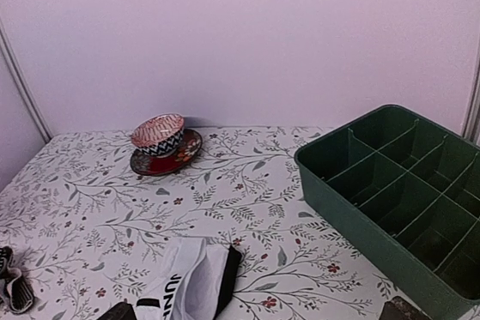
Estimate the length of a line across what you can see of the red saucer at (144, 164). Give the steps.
True size ≈ 15.5 cm
Opposite edges: (132, 170), (202, 141)
Size in the image = √((202 - 132)² + (170 - 141)²) = 76 px
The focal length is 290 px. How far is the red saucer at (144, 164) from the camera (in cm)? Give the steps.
Distance from the camera = focal length · true size / size in the image = 290 · 15.5 / 76 = 59.1 cm
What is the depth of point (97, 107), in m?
0.706
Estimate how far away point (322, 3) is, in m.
0.436
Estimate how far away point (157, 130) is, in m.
0.612
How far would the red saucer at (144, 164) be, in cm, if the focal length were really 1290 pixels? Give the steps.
Distance from the camera = focal length · true size / size in the image = 1290 · 15.5 / 76 = 263.1 cm
